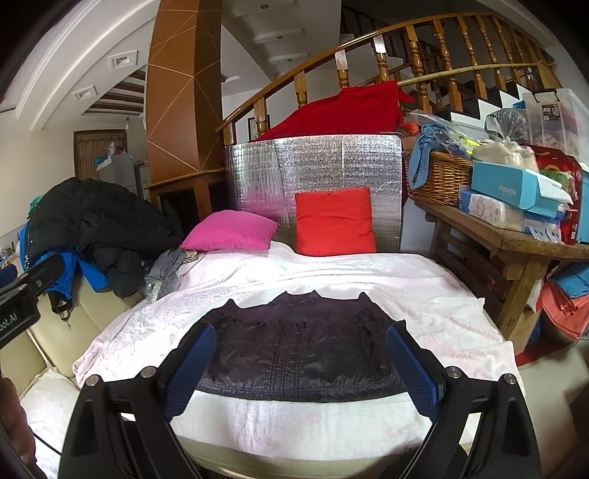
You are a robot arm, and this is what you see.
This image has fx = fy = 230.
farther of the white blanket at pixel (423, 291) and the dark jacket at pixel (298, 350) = white blanket
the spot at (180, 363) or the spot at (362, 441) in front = spot at (180, 363)
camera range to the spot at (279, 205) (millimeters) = 1297
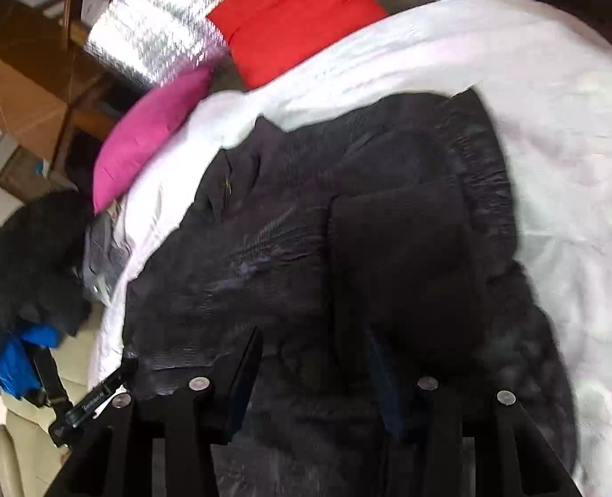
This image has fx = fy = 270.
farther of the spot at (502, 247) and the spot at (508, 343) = spot at (502, 247)
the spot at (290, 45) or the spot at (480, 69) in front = spot at (480, 69)
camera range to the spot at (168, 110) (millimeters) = 503
